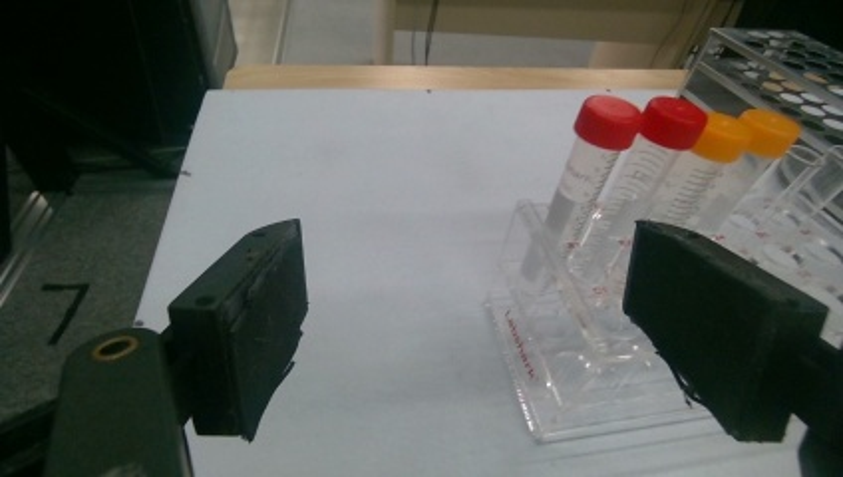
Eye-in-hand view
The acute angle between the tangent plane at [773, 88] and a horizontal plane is 82°.
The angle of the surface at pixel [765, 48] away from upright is 86°.
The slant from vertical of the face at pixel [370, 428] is 90°.
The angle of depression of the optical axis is 44°.
